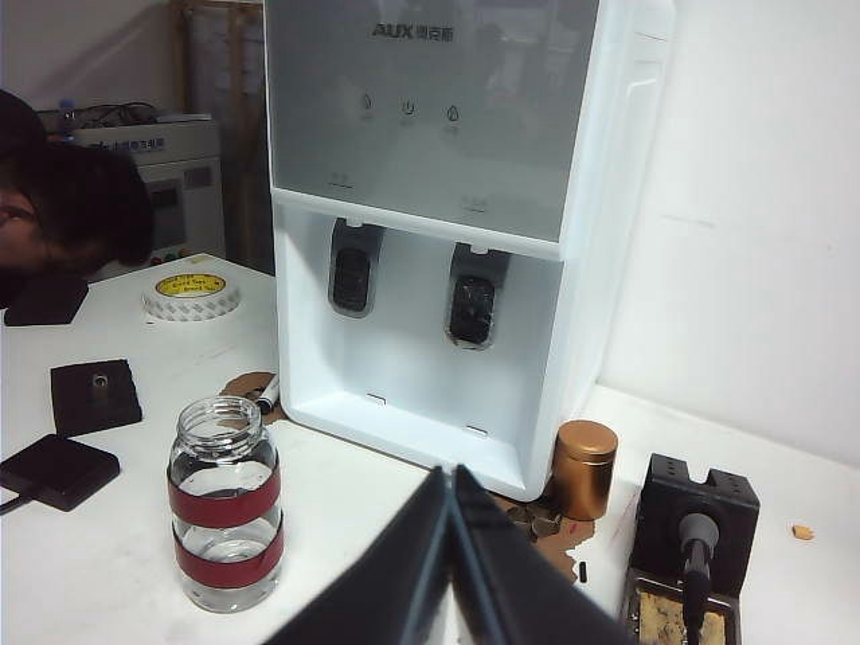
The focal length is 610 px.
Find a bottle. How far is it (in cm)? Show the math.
Position in the image: (225, 469)
Edges: (219, 396), (231, 611)
Span in the image = √((231 − 219)² + (611 − 396)²) = 215 px
Real span ≈ 13.3 cm
Distance from the camera = focal length × real span ÷ span in the image = 610 × 13.3 ÷ 215 = 37.7 cm
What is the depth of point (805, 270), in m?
0.54
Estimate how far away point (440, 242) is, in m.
0.46
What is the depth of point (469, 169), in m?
0.39
